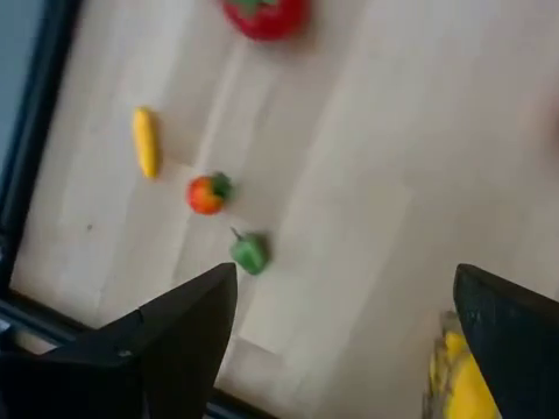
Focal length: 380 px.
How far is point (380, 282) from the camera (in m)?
0.327
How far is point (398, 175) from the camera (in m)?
0.314
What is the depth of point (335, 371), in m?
0.344
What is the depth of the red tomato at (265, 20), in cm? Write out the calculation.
Real size ≈ 5.5 cm
Edge pixels: (231, 20), (305, 20)
Size in pixels = 305 − 231 = 74 px
Distance = focal length × real size ÷ size in pixels = 380 × 5.5 ÷ 74 = 28.2 cm
